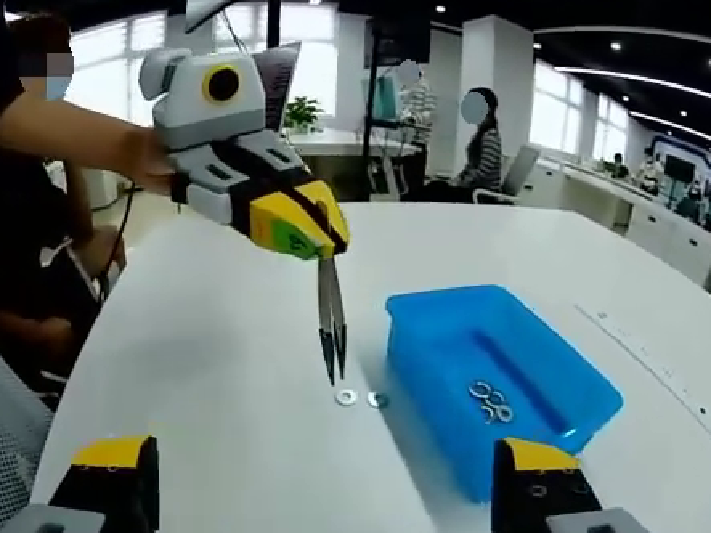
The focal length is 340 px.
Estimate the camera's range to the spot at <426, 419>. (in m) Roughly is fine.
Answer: Approximately 0.22 m.
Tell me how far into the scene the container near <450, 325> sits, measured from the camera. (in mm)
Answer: Approximately 294 mm.
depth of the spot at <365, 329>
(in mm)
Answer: 314 mm, roughly.
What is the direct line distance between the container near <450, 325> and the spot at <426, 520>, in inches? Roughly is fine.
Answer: ~7 in
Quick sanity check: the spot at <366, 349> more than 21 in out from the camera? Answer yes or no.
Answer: No
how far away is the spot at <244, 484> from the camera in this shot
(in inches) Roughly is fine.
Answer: I'd estimate 6 in.
